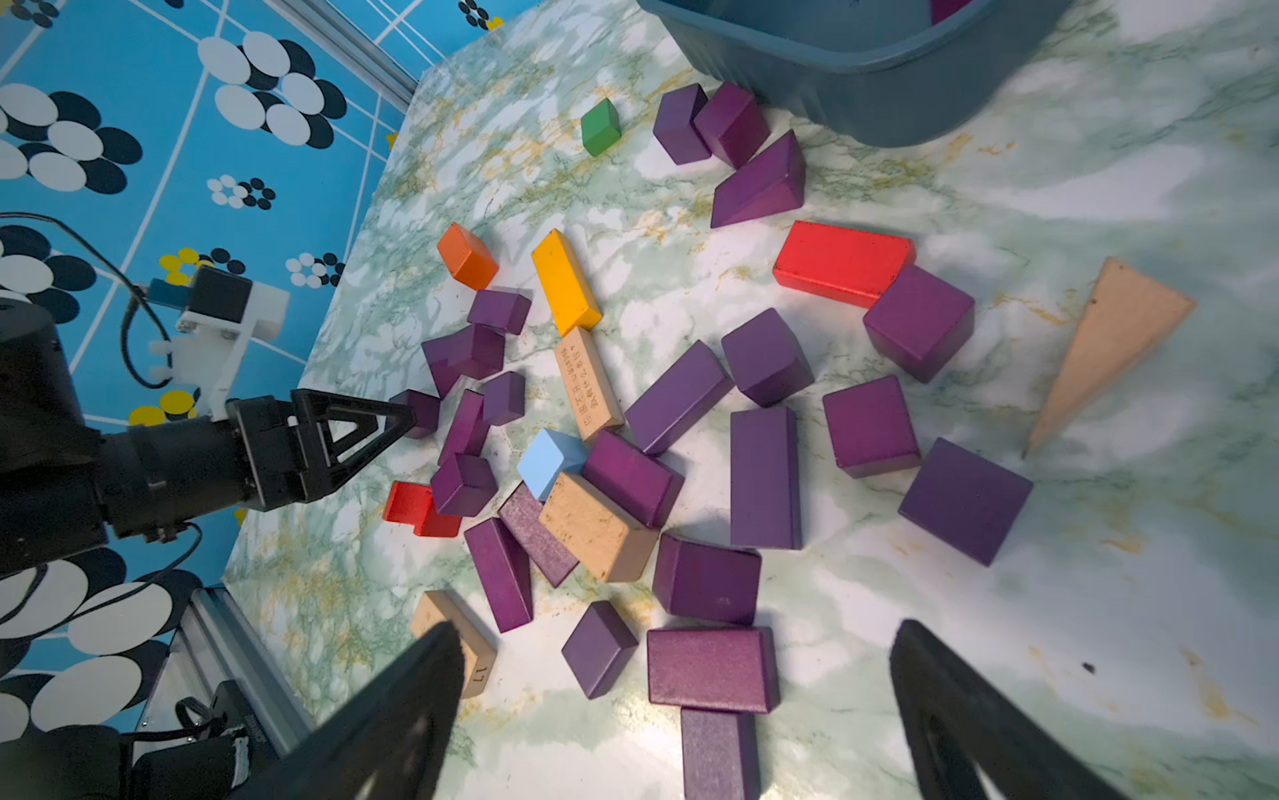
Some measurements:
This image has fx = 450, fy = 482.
### How long is the purple bar, in inches? Roughly is fine. Don't use digits.
Two inches.

### Depth reading at the purple bar, in inches? Roughly is fine. Don't use digits.
Seven inches.

### i need the depth for the tan wedge
I need it in inches. Roughly is fine. Don't use digits.
Six inches.

### What distance separates the purple bar seen at (713, 668) from the tan wedge seen at (1106, 339), in inches? Roughly is fine. Don't use digits.
Seven inches.

